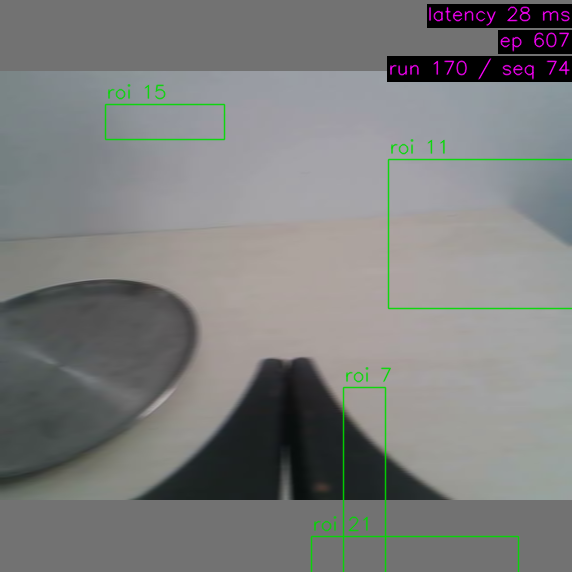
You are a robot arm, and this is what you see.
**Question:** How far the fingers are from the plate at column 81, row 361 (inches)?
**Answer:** approx. 15.9 inches

